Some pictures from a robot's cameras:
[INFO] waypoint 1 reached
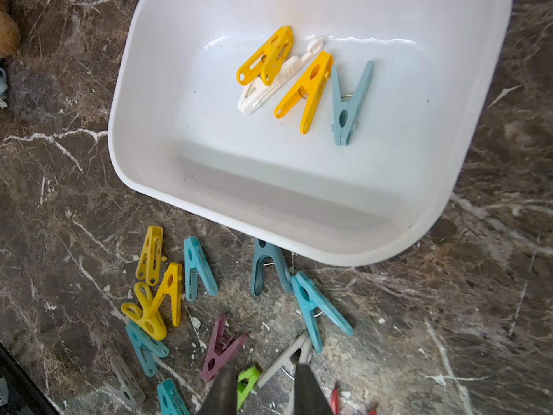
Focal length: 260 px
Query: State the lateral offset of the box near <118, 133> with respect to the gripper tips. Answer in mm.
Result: 122 mm left
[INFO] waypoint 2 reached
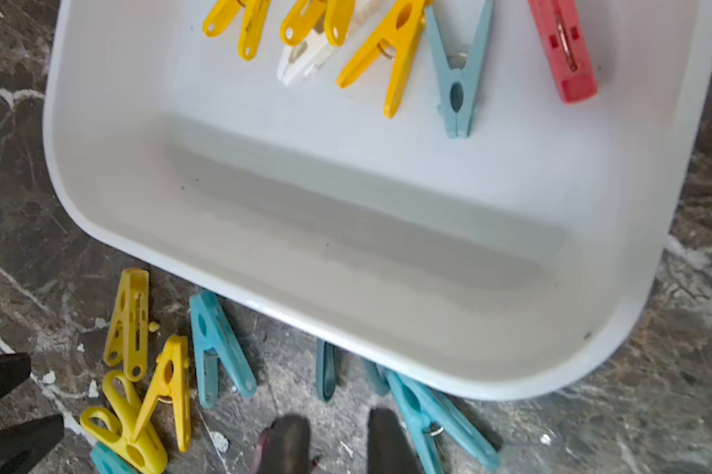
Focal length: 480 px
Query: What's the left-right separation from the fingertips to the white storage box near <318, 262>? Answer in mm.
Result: 9 mm left
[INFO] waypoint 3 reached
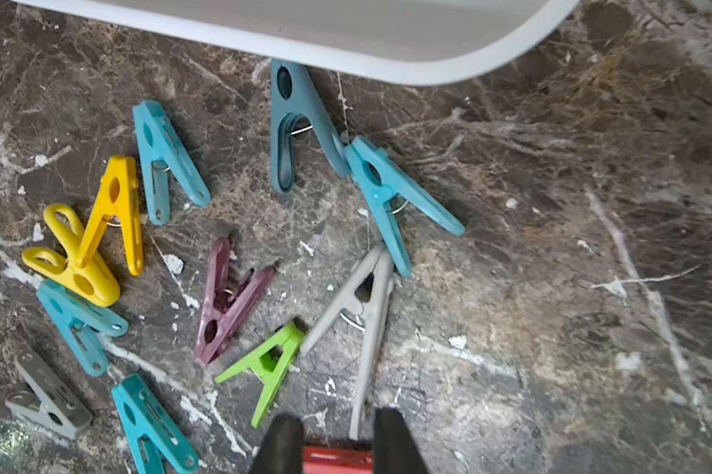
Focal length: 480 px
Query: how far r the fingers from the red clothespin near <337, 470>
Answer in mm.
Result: approximately 132 mm
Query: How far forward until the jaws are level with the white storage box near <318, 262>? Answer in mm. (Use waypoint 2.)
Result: approximately 119 mm
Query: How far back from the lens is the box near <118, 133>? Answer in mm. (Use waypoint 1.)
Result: approximately 216 mm
